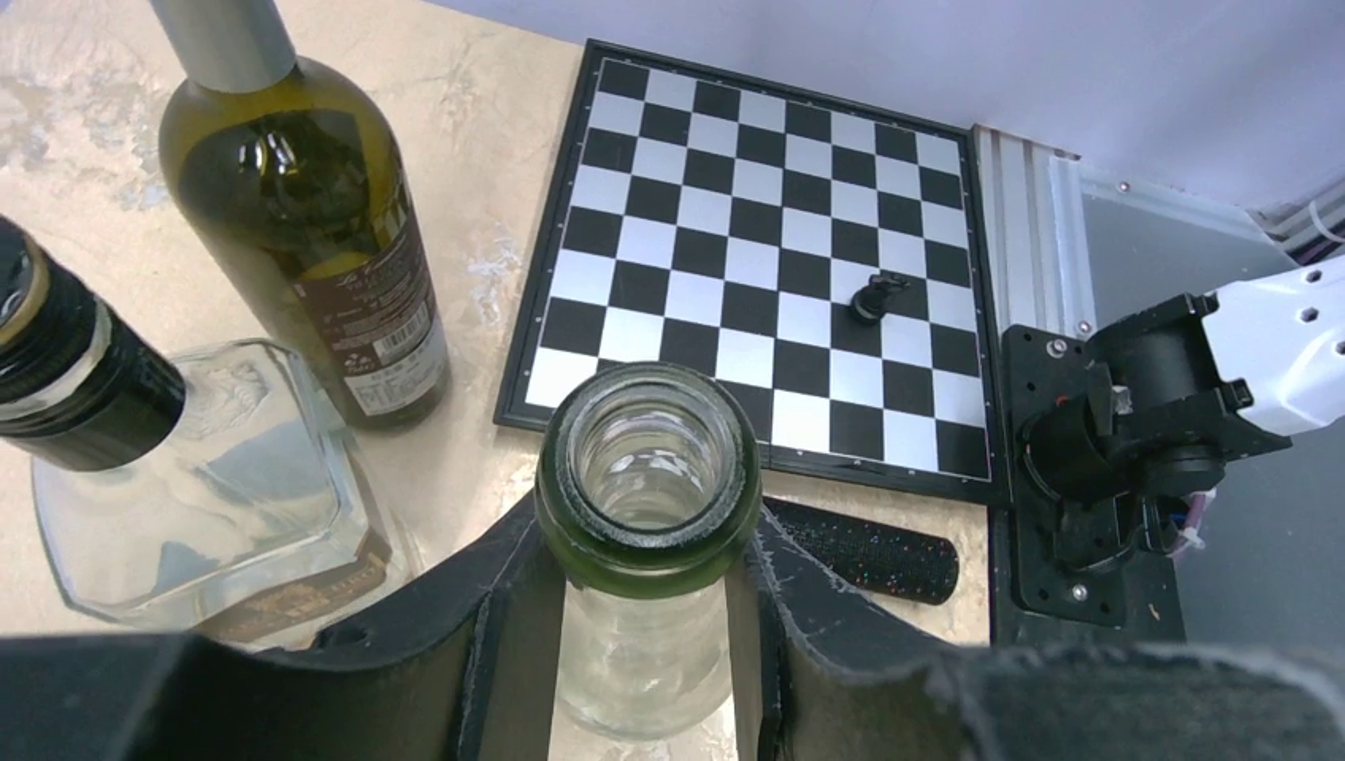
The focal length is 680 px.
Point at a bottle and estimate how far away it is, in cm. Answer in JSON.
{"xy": [278, 146], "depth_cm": 20.8}
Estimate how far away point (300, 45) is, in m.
0.486
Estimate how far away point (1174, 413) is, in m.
0.322
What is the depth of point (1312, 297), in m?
0.291
